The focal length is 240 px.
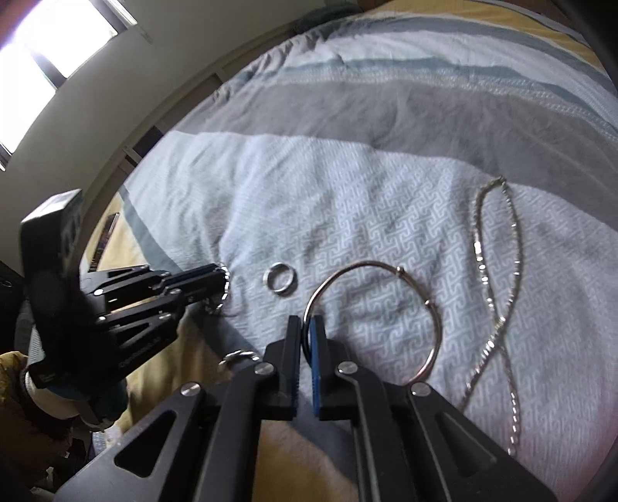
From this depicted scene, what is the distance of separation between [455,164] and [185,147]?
42.0 centimetres

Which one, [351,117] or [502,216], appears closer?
[502,216]

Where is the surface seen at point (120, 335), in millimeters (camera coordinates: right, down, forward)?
(-113, 46, 107)

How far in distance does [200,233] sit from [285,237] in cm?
9.9

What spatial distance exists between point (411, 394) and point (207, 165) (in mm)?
320

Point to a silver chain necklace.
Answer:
(498, 293)

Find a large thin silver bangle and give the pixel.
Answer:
(432, 309)

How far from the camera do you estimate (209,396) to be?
2.61 inches

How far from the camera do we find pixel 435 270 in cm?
11.1

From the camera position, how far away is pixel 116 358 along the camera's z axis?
0.300ft

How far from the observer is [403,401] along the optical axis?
0.211ft

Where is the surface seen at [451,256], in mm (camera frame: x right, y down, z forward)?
(77, -2, 109)

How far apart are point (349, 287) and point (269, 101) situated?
34.2 centimetres

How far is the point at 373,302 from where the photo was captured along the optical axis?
0.119 m

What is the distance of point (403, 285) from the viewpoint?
0.116 meters

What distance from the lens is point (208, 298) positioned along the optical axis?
17.1 cm

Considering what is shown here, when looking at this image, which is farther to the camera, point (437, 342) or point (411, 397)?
point (437, 342)

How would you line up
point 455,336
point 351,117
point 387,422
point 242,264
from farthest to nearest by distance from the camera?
1. point 351,117
2. point 242,264
3. point 455,336
4. point 387,422

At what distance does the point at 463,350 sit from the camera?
8.7 cm

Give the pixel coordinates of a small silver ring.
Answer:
(279, 278)
